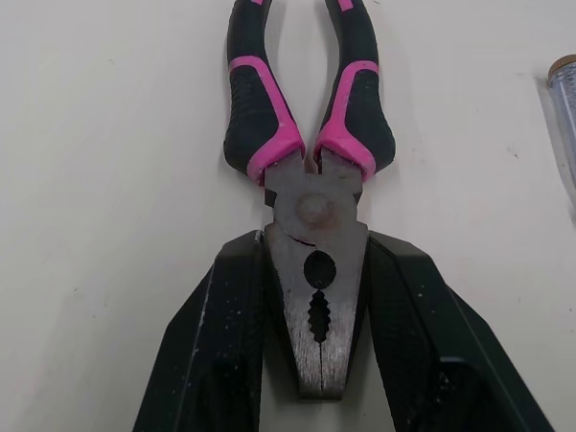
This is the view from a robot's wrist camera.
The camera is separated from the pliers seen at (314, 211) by 9 centimetres.
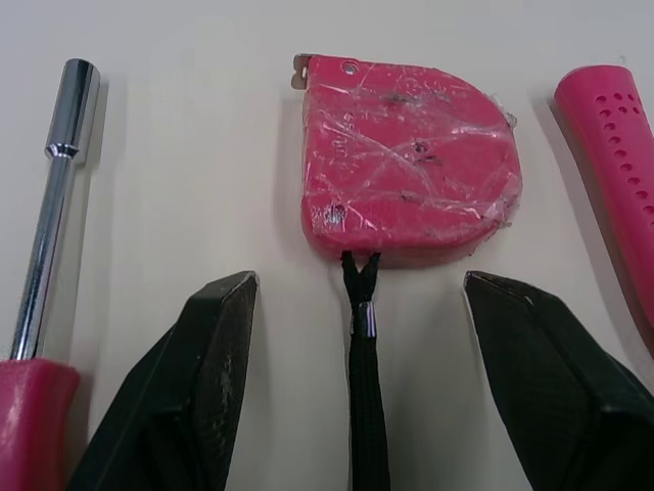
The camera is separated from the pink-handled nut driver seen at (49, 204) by 10 centimetres.
